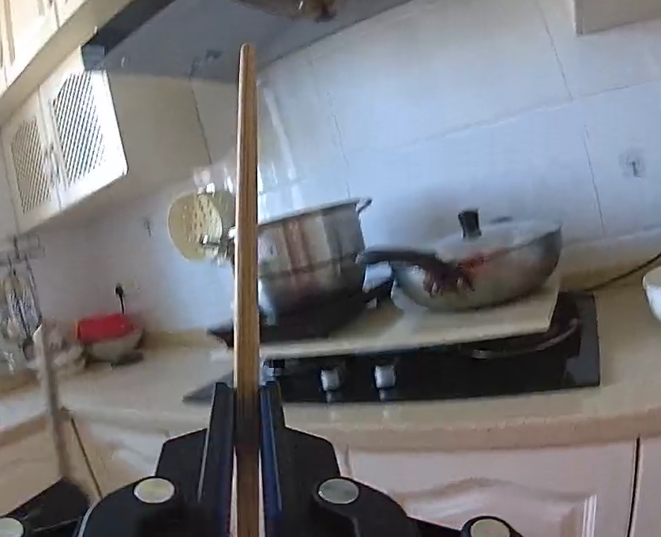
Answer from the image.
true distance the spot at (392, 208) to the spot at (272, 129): 40.9 centimeters
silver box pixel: Not in this picture
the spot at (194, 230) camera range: 147.4 centimeters
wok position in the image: (473, 261)
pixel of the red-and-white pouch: Not in frame
